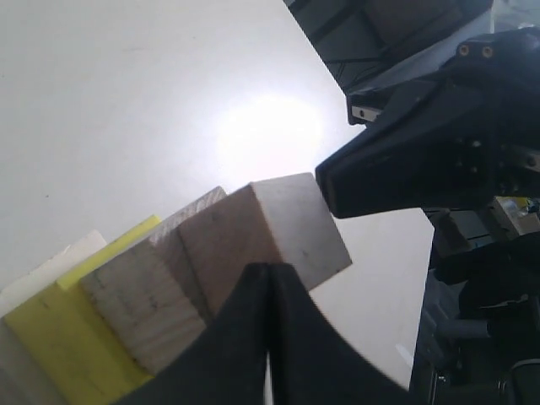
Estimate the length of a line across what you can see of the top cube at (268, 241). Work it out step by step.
Actual span ~ 5.3 cm
Edges: (195, 272), (331, 215)
Span in pixels = sqrt((331 - 195)**2 + (272 - 215)**2) = 147 px
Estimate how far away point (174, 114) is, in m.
0.460
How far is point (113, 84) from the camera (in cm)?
41.4
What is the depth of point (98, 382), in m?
0.179
